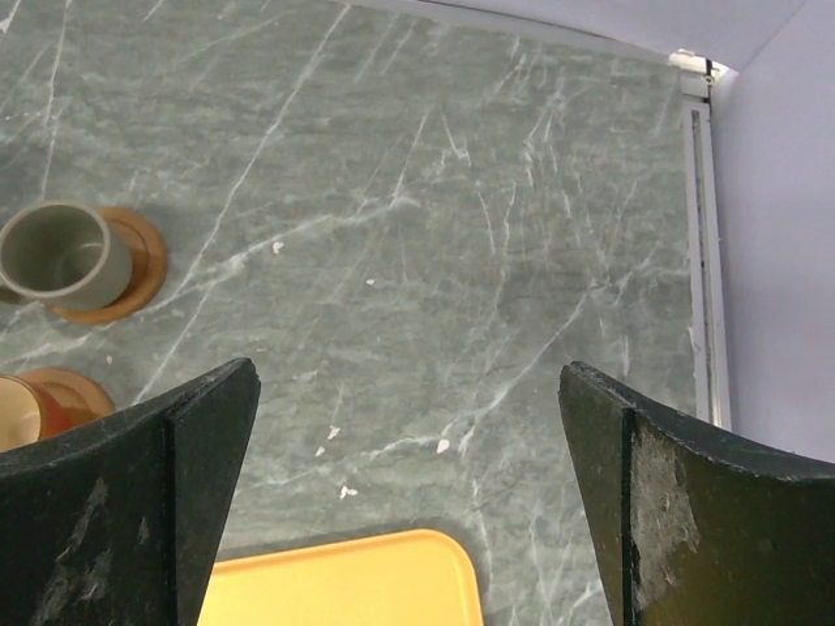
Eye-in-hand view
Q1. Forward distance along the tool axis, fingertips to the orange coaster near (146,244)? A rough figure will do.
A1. 19 centimetres.

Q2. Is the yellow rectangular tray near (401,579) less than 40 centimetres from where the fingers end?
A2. Yes.

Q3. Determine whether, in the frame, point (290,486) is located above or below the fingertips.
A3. Below.

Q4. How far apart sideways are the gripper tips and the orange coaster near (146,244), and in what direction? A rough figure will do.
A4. 20 centimetres to the left.

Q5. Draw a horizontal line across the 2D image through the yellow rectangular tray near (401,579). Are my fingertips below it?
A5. No.

